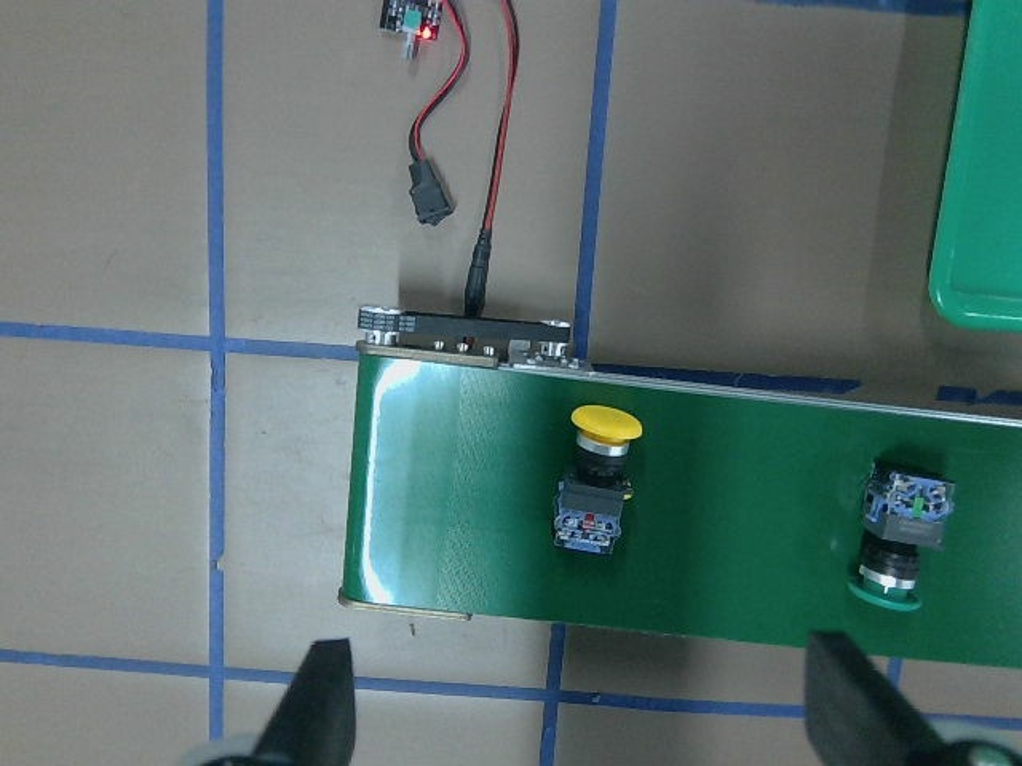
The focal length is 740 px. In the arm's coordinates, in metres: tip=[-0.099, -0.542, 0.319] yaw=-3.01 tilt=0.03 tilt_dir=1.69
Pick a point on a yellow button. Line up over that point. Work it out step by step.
Yellow button: at (604, 423)
Where the gripper would land: (540, 419)
Error right in the picture ≈ 0.034 m
Error up in the picture ≈ 0.000 m
Picture right, in the arm's axes = (cos(yaw), sin(yaw)) = (cos(-3.01), sin(-3.01)) = (-0.991, -0.131)
Picture up, in the arm's axes = (-sin(yaw), cos(yaw)) = (0.131, -0.991)
Move = error right × picture right + error up × picture up = 0.034 × (-0.991, -0.131) + 0.000 × (0.131, -0.991) = (-0.034, -0.004) m
Goal = tip + move = (-0.099, -0.542) + (-0.034, -0.004) = (-0.133, -0.546) m
Length of the move = √((-0.034)² + (-0.004)²) = 0.034 m
Lined up before the move (within 0.02 m)? 0.034 ≥ 0.02, so no
